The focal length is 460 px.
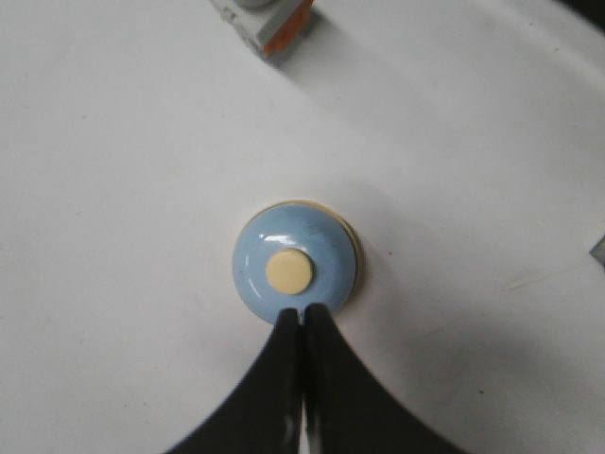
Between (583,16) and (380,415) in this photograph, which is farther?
(583,16)

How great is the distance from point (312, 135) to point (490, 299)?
0.393 feet

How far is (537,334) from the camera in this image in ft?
0.748

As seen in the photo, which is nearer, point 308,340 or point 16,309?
point 308,340

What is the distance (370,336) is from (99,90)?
18.9 centimetres

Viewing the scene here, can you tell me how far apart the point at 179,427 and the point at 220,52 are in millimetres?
194

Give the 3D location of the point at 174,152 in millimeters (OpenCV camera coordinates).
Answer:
(-65, -33, 244)

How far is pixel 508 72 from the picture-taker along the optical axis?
231 millimetres

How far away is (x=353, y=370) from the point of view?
83 millimetres

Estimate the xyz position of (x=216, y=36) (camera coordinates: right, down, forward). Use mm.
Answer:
(-43, -93, 243)

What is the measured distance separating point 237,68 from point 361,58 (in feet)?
0.209

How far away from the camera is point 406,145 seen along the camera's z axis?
0.767ft

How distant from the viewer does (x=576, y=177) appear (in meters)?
0.227

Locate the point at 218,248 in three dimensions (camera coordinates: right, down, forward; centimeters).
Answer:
(-4.2, 1.7, 24.1)

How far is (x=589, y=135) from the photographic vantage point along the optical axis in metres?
0.227

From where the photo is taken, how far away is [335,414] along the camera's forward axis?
0.070 meters

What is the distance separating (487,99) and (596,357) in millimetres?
135

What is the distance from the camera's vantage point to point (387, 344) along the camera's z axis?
23.3 centimetres

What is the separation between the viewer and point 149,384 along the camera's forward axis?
24.2 centimetres

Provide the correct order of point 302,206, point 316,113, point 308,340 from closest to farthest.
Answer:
point 308,340 < point 302,206 < point 316,113

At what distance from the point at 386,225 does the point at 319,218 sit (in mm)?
43

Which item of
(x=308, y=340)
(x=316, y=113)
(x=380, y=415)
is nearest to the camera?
(x=380, y=415)

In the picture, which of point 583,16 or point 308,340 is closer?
point 308,340
